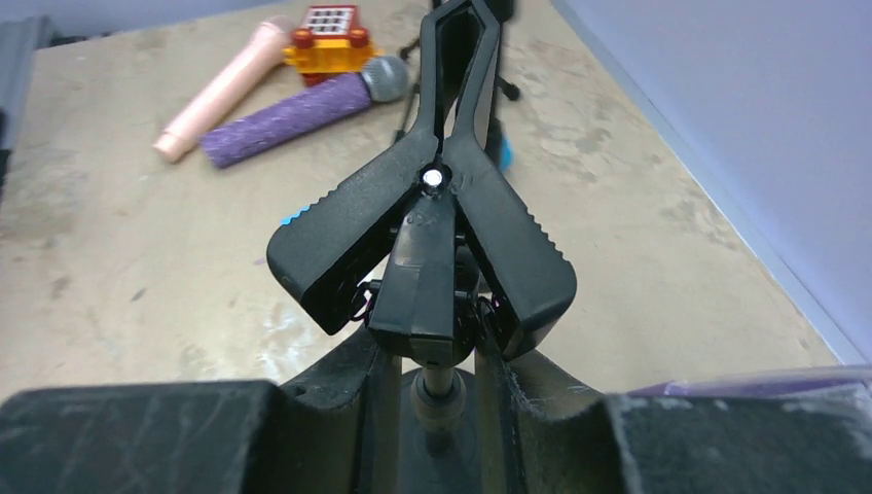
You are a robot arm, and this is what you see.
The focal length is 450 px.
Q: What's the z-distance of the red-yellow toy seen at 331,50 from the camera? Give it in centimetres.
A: About 51.8 centimetres
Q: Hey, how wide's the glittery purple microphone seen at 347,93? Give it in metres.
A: About 0.041 metres
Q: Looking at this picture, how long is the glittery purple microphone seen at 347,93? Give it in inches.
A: About 9.3 inches
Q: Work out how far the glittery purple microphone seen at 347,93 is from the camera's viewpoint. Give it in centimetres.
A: About 49.0 centimetres
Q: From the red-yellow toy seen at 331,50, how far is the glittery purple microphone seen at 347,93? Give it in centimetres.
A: About 7.0 centimetres
